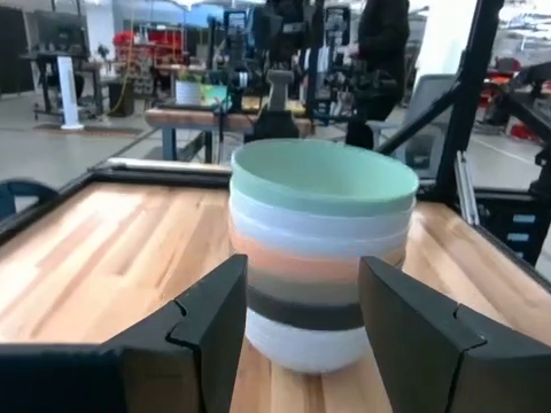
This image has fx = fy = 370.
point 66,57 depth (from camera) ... 511 centimetres
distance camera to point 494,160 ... 445 centimetres
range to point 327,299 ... 27 centimetres
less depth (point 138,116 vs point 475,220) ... point 475,220
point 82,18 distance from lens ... 511 centimetres
